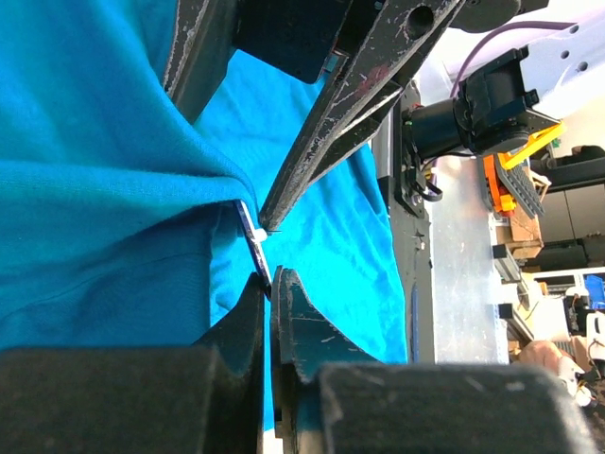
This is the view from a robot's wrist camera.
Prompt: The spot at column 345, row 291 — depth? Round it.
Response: 32cm

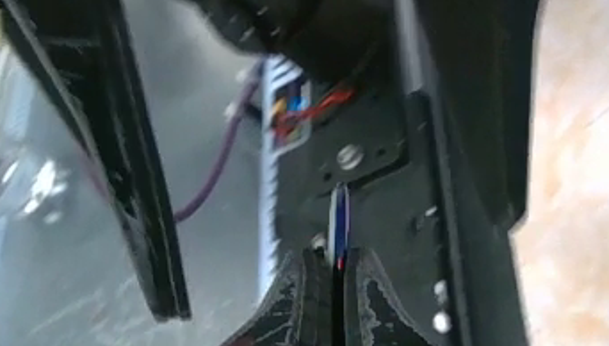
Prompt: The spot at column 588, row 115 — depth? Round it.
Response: 38cm

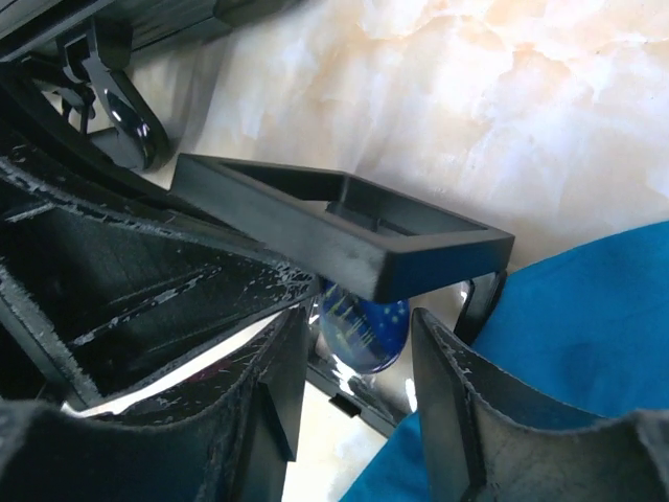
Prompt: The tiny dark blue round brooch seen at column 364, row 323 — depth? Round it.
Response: 15cm

